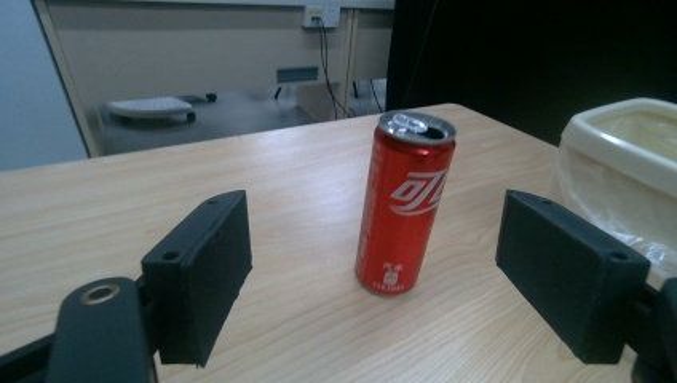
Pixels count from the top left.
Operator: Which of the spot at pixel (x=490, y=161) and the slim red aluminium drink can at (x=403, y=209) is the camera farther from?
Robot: The spot at pixel (x=490, y=161).
